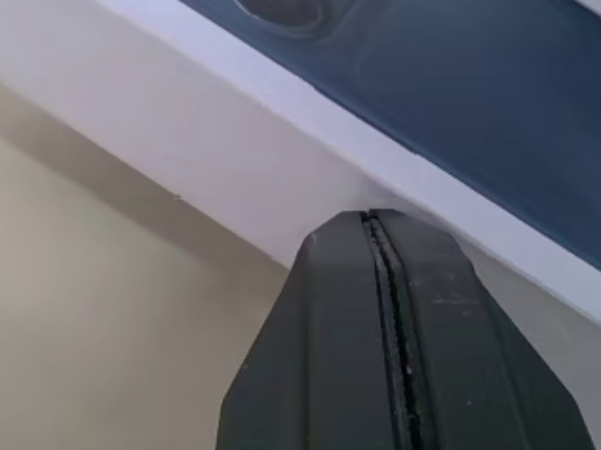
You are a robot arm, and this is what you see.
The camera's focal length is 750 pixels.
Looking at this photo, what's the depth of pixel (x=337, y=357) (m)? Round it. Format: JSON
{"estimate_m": 0.07}

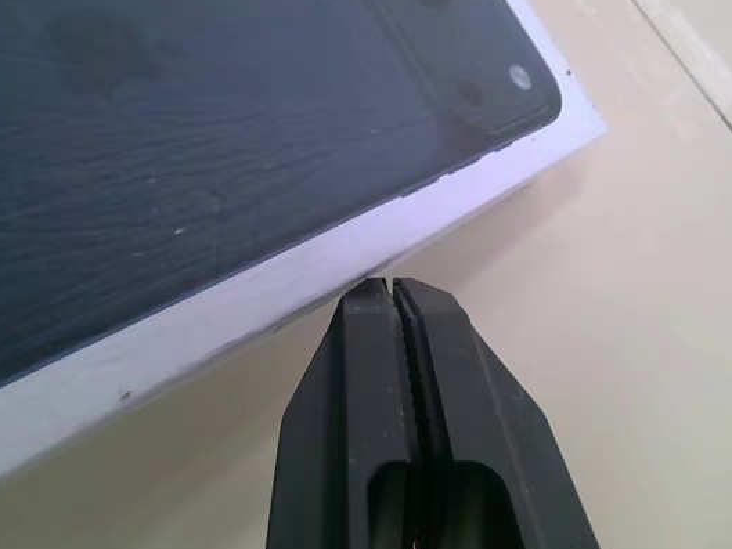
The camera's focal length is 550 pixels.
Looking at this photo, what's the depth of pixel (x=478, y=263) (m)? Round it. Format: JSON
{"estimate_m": 0.16}

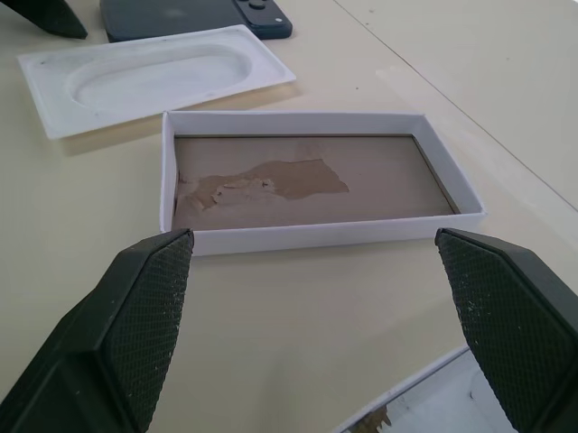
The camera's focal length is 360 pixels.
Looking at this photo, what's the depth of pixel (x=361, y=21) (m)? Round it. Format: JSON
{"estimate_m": 0.40}

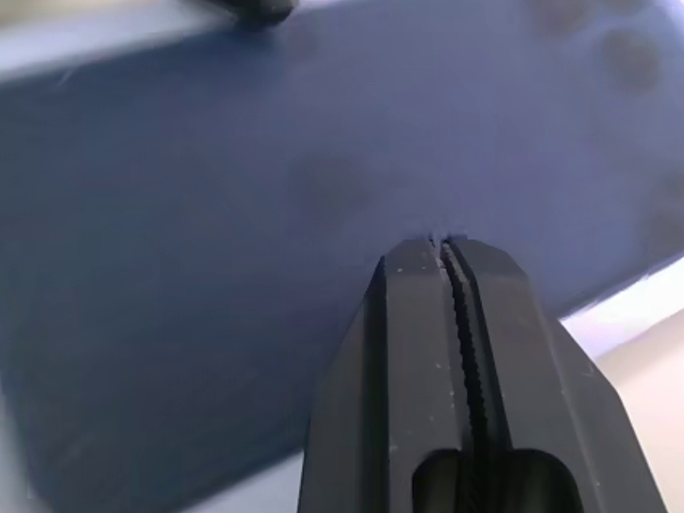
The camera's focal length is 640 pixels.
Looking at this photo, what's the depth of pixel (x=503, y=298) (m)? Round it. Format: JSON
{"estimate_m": 0.07}

